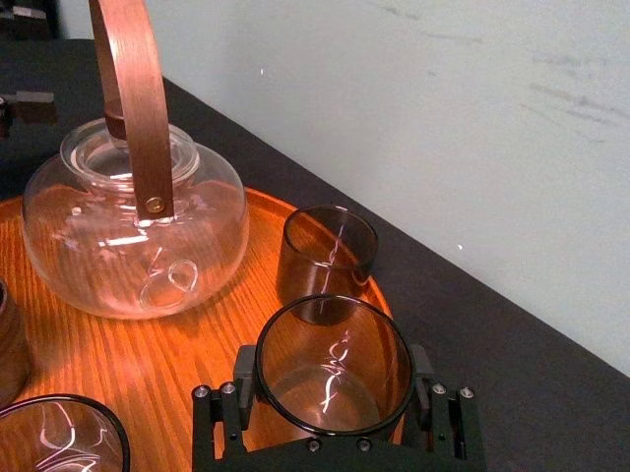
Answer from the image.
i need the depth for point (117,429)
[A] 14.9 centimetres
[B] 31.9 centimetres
[A]

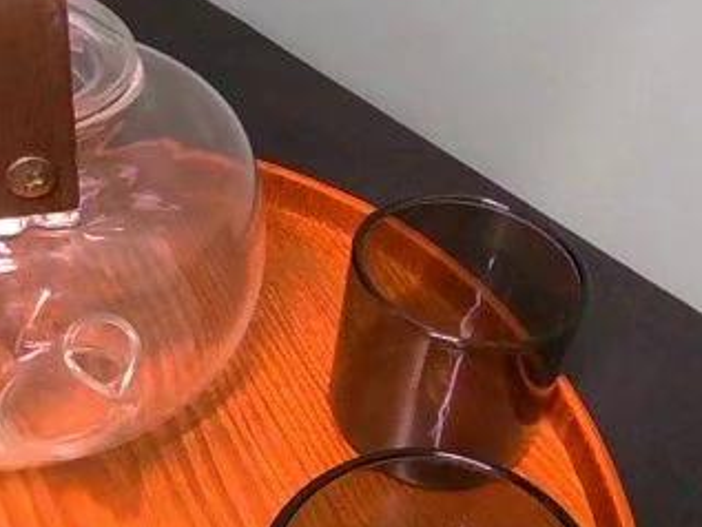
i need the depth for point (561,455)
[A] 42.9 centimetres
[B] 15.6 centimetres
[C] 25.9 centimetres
[C]

